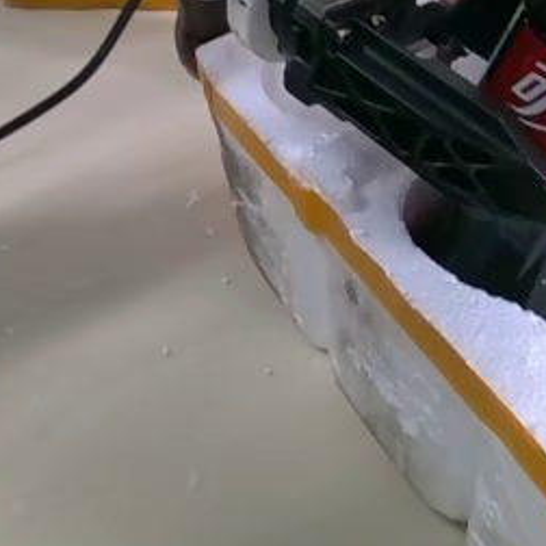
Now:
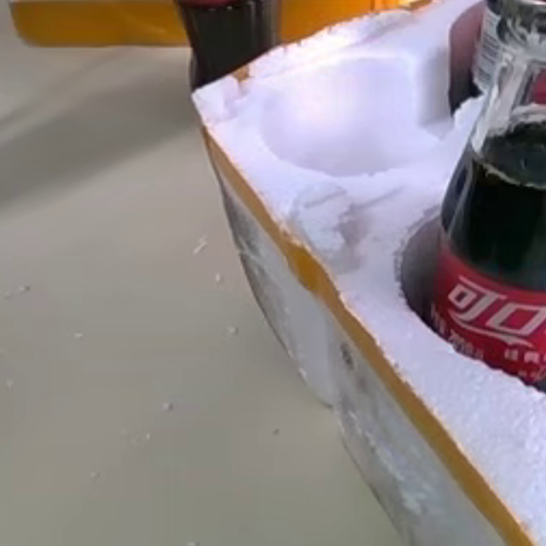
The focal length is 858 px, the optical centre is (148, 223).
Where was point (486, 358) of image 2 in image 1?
[488, 286]
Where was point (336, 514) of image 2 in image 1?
[332, 444]
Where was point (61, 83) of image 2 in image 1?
[45, 43]
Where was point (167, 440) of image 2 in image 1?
[169, 380]
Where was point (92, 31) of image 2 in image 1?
out of view
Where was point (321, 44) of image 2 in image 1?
hidden
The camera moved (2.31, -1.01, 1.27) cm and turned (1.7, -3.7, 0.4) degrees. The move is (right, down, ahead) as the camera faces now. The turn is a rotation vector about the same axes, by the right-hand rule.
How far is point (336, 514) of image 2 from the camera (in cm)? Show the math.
In image 1: (332, 444)
Lens distortion: small
With the camera's turn undone = (332, 444) rotated by (-1.7, 3.7, -0.4) degrees = (394, 474)
Shift in x = 394 - 336 = 58 px
Pixels from centre = 394 - 148 = 246 px
Depth = (focal length · move right - pixels from centre · move ahead) / shift = (858 · 2.31 - 246 · 1.27) / 58 = (1981.98 - 312.42) / 58 = 1669.56 / 58 = 28.8 cm
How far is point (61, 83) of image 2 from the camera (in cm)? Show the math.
In image 1: (45, 43)
Lens distortion: small
With the camera's turn undone = (45, 43) rotated by (-1.7, 3.7, -0.4) degrees = (100, 71)
Shift in x = 100 - 61 = 39 px
Pixels from centre = 100 - 148 = -48 px
Depth = (focal length · move right - pixels from centre · move ahead) / shift = (858 · 2.31 - (-48) · 1.27) / 39 = (1981.98 - (-60.96)) / 39 = 2042.94 / 39 = 52.4 cm
